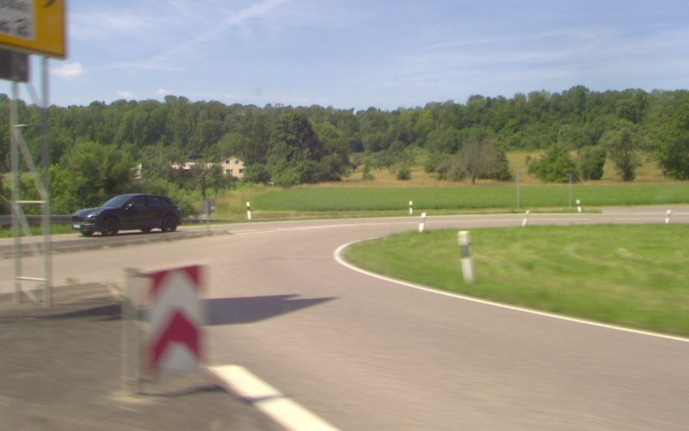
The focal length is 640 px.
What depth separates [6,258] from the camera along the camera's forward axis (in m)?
15.9

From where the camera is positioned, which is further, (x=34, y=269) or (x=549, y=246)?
(x=549, y=246)

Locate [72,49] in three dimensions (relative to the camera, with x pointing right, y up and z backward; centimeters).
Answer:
(-364, 213, -833)

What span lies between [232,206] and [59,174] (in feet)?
85.1

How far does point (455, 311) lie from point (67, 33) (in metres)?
6.58

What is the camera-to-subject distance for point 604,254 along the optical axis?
21.2 metres

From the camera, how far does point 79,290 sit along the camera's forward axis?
32.3 feet

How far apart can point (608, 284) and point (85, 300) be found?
1026 cm

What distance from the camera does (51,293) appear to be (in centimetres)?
939

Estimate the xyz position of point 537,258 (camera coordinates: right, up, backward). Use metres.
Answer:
(5.92, -1.27, -20.19)

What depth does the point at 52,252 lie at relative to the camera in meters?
17.5

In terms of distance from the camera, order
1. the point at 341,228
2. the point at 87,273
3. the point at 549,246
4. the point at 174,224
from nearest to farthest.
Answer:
the point at 87,273 < the point at 549,246 < the point at 174,224 < the point at 341,228

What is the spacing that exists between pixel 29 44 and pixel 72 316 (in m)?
3.34

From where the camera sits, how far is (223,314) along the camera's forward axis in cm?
872

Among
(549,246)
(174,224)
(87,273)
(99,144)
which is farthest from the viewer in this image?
(99,144)

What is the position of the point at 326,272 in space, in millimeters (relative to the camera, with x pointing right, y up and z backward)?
(-421, -1220, -14385)

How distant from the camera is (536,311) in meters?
9.60

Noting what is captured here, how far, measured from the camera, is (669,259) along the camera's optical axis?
2042cm

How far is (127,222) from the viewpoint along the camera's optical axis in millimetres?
25132

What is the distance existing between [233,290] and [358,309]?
2829 mm

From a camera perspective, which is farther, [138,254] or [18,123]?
[138,254]

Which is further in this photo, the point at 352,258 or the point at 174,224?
the point at 174,224

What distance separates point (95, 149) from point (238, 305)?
3949 cm
